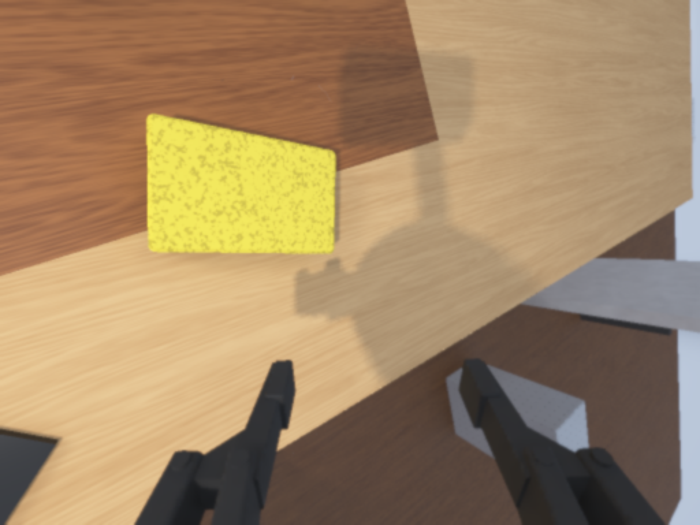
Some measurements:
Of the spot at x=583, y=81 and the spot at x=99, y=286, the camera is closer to the spot at x=99, y=286.
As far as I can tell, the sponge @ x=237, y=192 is 0.180m from the camera.
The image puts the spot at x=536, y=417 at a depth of 1.166m.
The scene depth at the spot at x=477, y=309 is 0.342m.
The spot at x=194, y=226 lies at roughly 0.170m from the camera.
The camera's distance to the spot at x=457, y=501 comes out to 1.617m.
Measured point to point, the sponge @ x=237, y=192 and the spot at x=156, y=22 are 0.108m apart.
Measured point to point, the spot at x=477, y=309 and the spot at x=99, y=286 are 0.332m apart.
